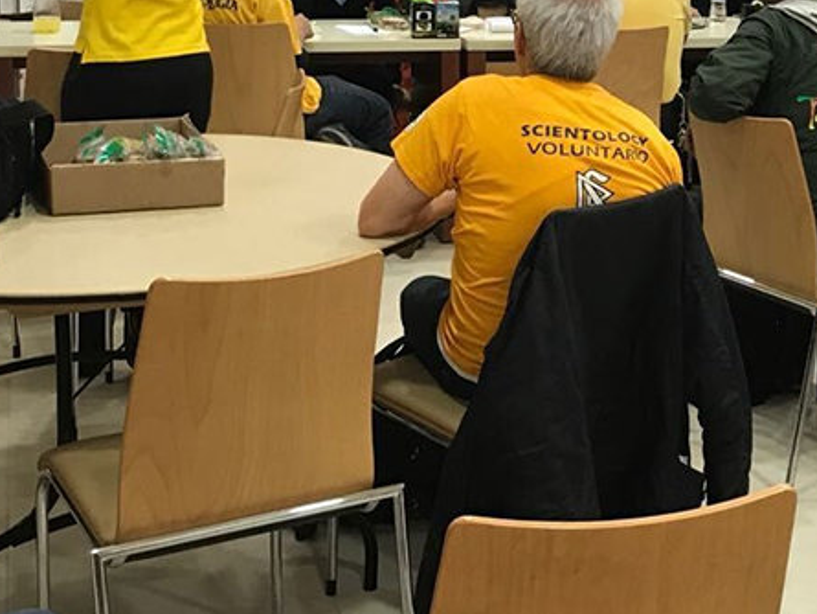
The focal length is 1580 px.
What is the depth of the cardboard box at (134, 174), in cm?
288.3
